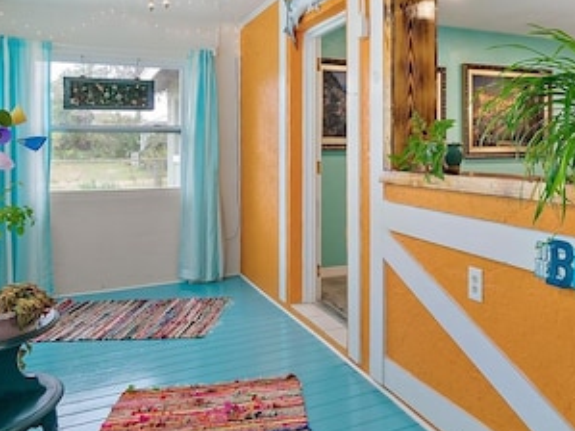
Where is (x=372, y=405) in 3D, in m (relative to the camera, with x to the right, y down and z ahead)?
(0.42, 0.89, 2.60)

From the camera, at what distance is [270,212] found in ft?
14.3

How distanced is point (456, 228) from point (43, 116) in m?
3.77

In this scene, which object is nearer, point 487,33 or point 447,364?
point 447,364

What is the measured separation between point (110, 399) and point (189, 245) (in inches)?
90.0

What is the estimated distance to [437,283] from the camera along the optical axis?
225 cm

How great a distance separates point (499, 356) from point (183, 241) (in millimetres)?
3617

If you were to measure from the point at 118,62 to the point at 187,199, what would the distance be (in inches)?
53.2

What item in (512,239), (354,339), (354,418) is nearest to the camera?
(512,239)

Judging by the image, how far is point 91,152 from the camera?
16.1 ft

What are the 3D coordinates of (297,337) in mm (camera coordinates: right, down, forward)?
(93, 766, 3540)

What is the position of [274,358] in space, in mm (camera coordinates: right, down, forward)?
(-47, 813, 3234)

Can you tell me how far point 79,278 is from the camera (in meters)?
4.94

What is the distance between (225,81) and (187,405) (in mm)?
3231

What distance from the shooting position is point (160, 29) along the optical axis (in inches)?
192

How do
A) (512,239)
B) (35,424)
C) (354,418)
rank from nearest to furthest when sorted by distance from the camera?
(512,239) → (35,424) → (354,418)

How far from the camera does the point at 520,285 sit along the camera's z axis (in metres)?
1.80

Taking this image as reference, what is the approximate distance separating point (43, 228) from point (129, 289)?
2.87 feet

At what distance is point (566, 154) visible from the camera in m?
1.27

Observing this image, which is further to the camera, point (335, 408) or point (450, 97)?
point (450, 97)

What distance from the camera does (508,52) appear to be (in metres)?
4.83

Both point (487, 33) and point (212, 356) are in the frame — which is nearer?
point (212, 356)

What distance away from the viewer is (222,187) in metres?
5.18
